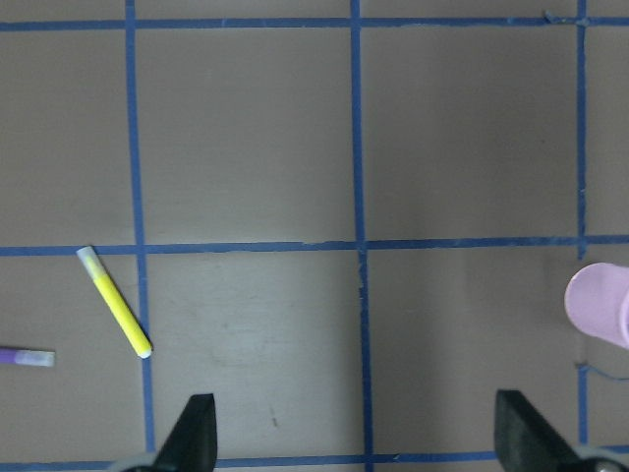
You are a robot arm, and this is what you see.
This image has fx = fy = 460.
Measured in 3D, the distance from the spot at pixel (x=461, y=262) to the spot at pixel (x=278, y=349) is 22.3 cm.
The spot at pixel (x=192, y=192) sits 49.4 cm from the camera.
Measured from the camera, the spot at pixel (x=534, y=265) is 50.2 cm away.
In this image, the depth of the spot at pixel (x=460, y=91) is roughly 49.4 cm.
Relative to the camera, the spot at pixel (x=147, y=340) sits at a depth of 49.8 cm.
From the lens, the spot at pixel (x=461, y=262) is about 50.1 cm away.
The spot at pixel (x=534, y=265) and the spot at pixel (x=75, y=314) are 50.6 cm apart.
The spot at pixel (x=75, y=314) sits 49.8 cm from the camera.
